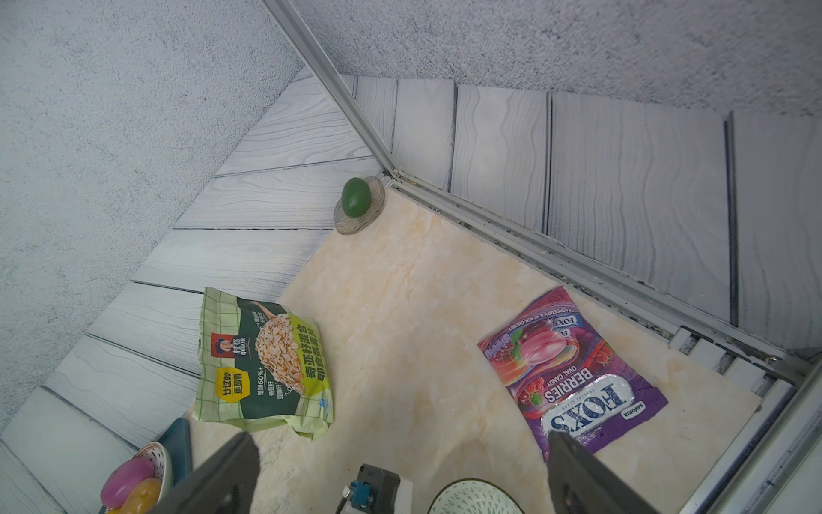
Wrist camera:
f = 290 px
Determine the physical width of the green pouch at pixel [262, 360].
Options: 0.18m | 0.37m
0.18m
